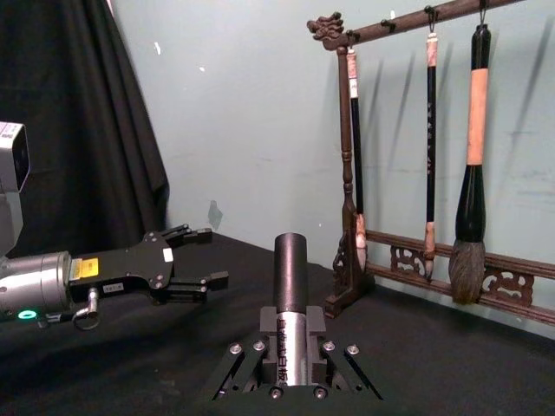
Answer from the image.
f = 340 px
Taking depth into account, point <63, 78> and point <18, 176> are 70.8 centimetres apart.
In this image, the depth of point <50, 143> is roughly 81.9 centimetres.
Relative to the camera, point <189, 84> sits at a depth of 74.7 centimetres.
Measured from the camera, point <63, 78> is 82.3 centimetres away.
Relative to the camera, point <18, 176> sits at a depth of 26.1 centimetres.
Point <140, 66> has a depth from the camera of 88.4 centimetres.
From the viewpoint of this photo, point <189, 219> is 91.0 centimetres away.
